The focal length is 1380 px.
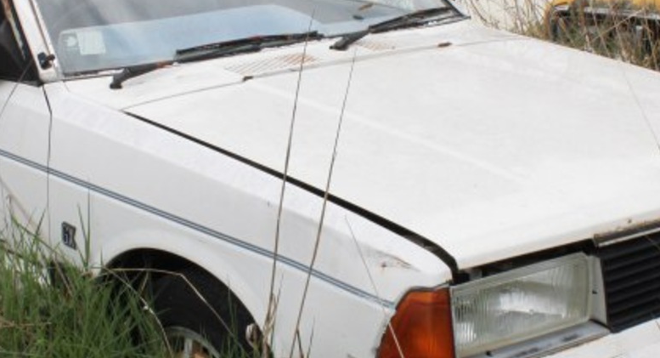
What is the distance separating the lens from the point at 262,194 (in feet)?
9.82

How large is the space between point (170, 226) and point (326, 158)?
1.33ft

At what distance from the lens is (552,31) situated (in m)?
5.62

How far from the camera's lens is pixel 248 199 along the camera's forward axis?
3.01 m

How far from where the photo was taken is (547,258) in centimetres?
293

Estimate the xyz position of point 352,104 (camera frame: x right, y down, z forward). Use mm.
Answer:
(58, -190, 3505)

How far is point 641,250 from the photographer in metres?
3.07

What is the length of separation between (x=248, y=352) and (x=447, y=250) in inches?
23.0

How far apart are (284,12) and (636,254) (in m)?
1.48

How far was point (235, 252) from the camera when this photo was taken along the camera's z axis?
120 inches

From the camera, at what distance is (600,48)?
526 centimetres

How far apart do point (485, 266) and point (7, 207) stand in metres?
1.49

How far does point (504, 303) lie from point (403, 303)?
269 mm

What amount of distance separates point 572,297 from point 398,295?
0.46 metres

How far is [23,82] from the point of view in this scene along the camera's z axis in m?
3.64

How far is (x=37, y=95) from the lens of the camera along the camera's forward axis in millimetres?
3587

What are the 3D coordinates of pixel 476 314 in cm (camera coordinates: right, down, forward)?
(30, 28, 284)

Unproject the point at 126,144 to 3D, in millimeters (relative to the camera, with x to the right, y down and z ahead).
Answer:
(-492, -82, 3308)
